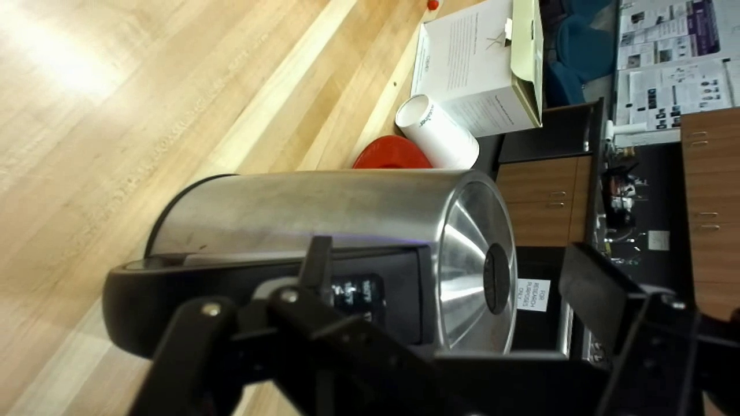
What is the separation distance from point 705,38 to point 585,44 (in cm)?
116.7

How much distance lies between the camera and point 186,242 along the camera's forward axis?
27.6 cm

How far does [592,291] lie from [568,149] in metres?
4.185

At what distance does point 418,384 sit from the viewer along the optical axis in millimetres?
79

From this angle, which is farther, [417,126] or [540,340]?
[540,340]

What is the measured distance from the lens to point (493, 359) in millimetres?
97

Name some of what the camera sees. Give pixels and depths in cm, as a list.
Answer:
- lid (465, 266): 20.6 cm

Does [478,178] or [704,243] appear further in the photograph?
[704,243]

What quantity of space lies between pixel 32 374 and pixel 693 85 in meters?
5.419

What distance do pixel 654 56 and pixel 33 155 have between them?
5.827 meters

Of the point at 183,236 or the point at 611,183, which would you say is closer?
the point at 183,236

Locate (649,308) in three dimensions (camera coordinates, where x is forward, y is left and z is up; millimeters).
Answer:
(113, -74, -27)

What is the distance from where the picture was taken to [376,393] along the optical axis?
0.080m

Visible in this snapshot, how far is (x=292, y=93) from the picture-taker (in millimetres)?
436

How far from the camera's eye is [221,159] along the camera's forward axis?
360 millimetres

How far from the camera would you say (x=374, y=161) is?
20.17 inches

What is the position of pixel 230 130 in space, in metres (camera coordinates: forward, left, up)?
(0.370, 0.122, 0.068)

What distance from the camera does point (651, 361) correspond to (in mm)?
87
